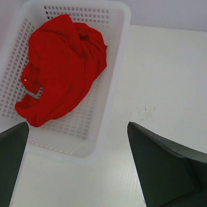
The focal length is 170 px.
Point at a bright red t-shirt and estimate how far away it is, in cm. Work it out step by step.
Pixel: (63, 68)
Endpoints: (22, 116), (86, 24)
Span in pixels = sqrt((86 - 22)^2 + (116 - 24)^2) = 112 px
Actual span ≈ 27.3 cm
Distance = focal length * actual span / span in pixels = 170 * 27.3 / 112 = 41.4 cm
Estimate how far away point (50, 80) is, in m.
0.39
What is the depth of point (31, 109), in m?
0.39
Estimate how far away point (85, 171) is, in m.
0.40
